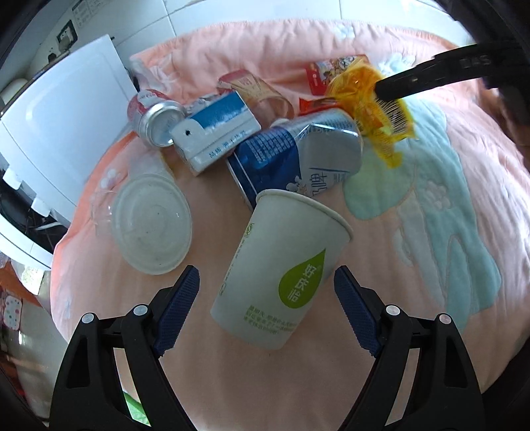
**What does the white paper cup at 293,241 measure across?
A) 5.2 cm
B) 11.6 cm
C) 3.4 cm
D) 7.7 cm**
A

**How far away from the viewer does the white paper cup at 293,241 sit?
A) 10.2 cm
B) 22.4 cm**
A

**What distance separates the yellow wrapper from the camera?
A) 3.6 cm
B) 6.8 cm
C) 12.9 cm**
C

